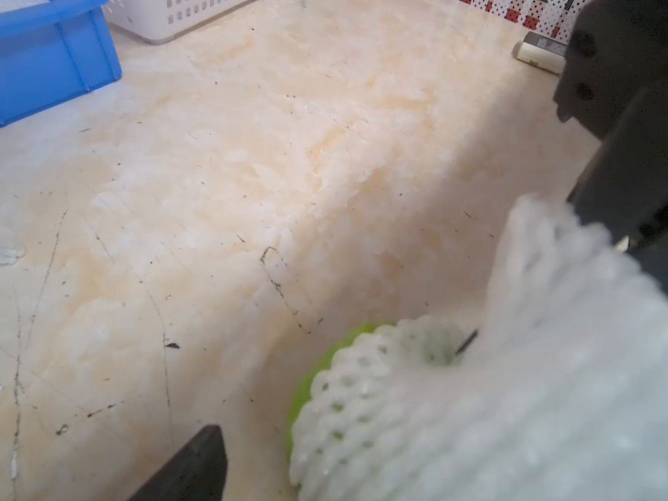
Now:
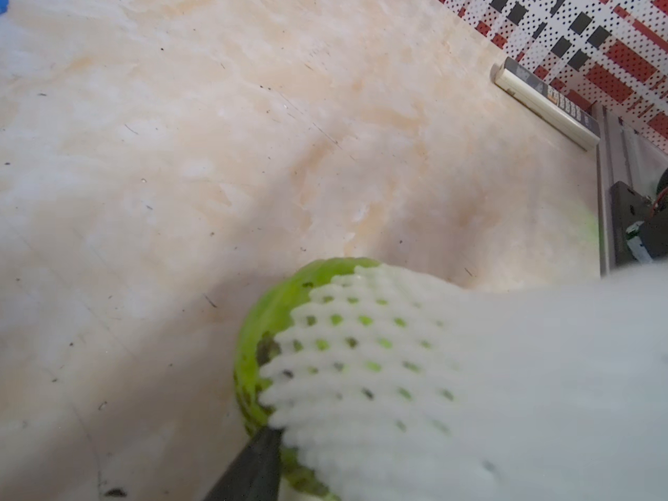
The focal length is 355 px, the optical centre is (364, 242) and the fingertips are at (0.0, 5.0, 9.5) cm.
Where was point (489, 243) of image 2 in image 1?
[494, 191]
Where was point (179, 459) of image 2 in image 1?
[213, 331]
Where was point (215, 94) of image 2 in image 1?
[252, 106]
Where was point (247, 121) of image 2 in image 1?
[275, 120]
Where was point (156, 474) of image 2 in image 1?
[198, 338]
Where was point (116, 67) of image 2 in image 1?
[185, 99]
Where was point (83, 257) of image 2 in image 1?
[160, 214]
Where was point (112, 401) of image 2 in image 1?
[174, 295]
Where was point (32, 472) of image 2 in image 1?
[127, 329]
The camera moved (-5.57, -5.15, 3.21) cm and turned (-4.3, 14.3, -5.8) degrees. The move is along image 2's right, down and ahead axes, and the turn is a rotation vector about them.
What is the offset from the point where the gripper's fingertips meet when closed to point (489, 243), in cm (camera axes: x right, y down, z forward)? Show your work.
Same point in image 1: (494, 191)
Lens distortion: small
Without the rotation = (494, 191) rotated by (4.3, -14.3, 5.8) degrees = (407, 176)
Shift in x = 407 - 489 = -82 px
Pixels from centre = 407 - 364 = 43 px
Depth = (focal length * move right - pixels from centre * move ahead) / shift = (355 * (-5.57) - 43 * 3.21) / (-82) = (-1977.35 - 138.03) / (-82) = -2115.38 / (-82) = 25.8 cm
Right of the camera = (x - centre x) * depth / focal length = (489 - 364) * 25.8 / 355 = 9.1 cm
Down from the camera = (y - centre y) * depth / focal length = (243 - 242) * 25.8 / 355 = 0.1 cm
Offset = (right, down, depth) - fingertips = (9.1, 0.1, 25.8) - (0.0, 5.0, 9.5) = (9.1, -4.9, 16.3) cm
Would the fingertips close on that exact spot? no
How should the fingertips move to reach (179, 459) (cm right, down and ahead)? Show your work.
Same point in image 1: (213, 331)
Lens distortion: small
Without the rotation = (213, 331) rotated by (4.3, -14.3, 5.8) degrees = (88, 292)
Shift in y = 292 - 459 = -167 px
Pixels from centre = 292 - 242 = 50 px
Depth = (focal length * move down - pixels from centre * move ahead) / shift = (355 * (-5.15) - 50 * 3.21) / (-167) = (-1828.25 - 160.5) / (-167) = -1988.75 / (-167) = 11.9 cm
Right of the camera ~ -6.2 cm
Down from the camera ~ 6.8 cm
Offset = (right, down, depth) - fingertips = (-6.2, 6.8, 11.9) - (0.0, 5.0, 9.5) = (-6.2, 1.8, 2.4) cm
Would the fingertips close on that exact spot? no
